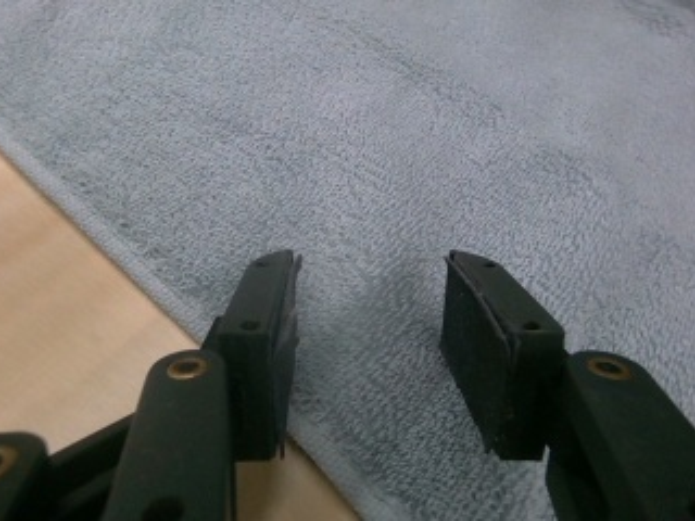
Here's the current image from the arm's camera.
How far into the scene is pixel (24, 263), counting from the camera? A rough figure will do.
roughly 0.13 metres

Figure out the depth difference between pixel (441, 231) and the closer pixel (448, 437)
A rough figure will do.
roughly 0.05 metres

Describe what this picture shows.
A black two-fingered gripper is held over a grey-blue, fluffy cloth spread on a light wood-coloured surface.

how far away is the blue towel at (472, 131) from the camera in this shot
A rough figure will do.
roughly 0.18 metres

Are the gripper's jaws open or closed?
The gripper's jaws are open, with a gap between them.

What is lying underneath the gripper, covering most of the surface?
A grey-blue towel

